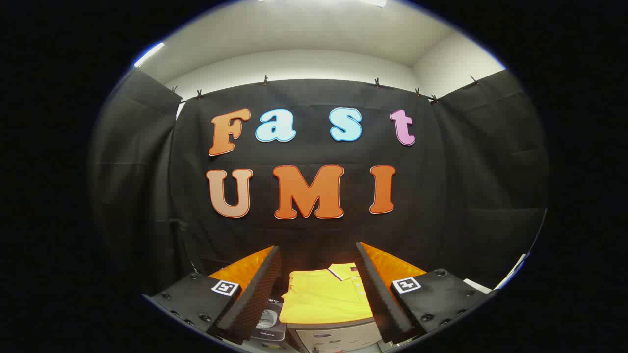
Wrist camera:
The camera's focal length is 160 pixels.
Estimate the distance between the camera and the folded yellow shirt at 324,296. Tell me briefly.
Somewhere near 35.0 centimetres.
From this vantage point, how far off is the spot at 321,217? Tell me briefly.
It's 83.7 centimetres away.
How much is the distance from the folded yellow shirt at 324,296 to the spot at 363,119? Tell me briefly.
Estimated: 102.1 centimetres.
